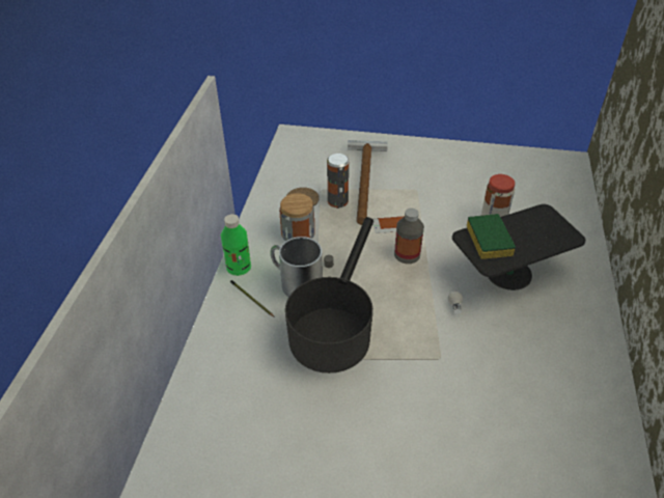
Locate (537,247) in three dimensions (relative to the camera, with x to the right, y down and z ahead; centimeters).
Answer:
(42.7, -0.3, 130.9)

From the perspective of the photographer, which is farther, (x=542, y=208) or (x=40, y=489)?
(x=542, y=208)

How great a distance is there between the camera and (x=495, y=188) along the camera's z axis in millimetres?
1419

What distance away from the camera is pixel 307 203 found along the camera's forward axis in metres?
1.440

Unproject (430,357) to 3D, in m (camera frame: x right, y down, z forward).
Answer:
(0.193, 0.214, 1.244)

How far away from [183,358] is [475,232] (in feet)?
2.119

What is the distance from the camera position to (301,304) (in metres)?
1.289

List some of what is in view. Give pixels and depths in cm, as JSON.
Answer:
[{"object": "bottle", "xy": [236, 247], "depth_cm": 135.2}, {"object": "pot", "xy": [331, 317], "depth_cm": 131.3}, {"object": "mug", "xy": [298, 256], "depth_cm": 138.3}, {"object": "hammer", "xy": [365, 171], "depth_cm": 164.1}]

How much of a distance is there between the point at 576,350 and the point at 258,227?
0.760 metres

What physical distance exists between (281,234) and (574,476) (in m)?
0.798

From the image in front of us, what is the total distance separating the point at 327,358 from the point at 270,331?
6.60 inches

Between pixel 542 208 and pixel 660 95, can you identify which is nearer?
pixel 660 95

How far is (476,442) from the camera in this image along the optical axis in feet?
3.656

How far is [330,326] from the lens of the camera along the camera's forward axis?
1.297 m

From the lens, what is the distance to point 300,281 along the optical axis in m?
1.312

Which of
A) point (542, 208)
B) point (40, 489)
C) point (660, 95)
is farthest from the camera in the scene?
point (542, 208)

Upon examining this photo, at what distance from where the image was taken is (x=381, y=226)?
1.522 meters

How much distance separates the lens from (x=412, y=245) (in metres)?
1.391
